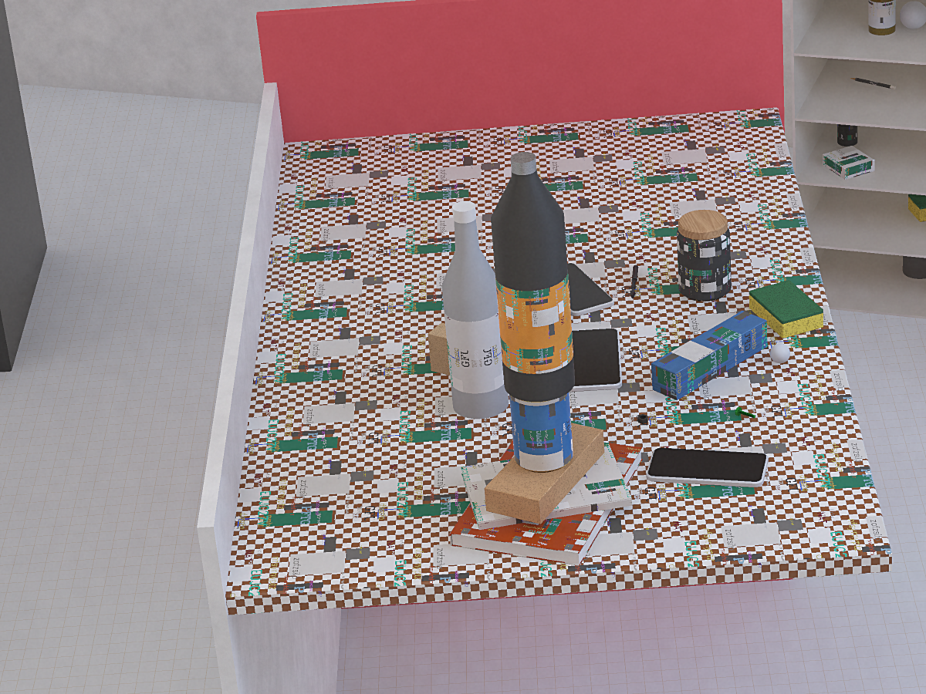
Which is farther from the spot the photo was taken from, the box at (543,488) or the point at (1,21)?
A: the box at (543,488) B: the point at (1,21)
-> B
Quick one: the point at (238,204) nearer the lens than the point at (477,332)?
A: No B: Yes
-> A
Is the separation between the phone at (596,359) and the camera under 830 centimetres?
A: No B: Yes
-> B
Please give distance of the phone at (596,359) from the box at (543,488).
A: 79 centimetres B: 149 centimetres C: 42 centimetres
-> C
How much further from the camera does the point at (167,621) appear to be than the point at (540,416)?
A: 158 centimetres B: 24 centimetres C: 84 centimetres D: 44 centimetres
-> A
How far does the camera sit from the bottle at (472,324)?
A: 621 centimetres B: 347 centimetres
-> B
Depth of the point at (585,305) from the viewer?
A: 196 centimetres B: 377 centimetres C: 1394 centimetres D: 725 centimetres
-> B
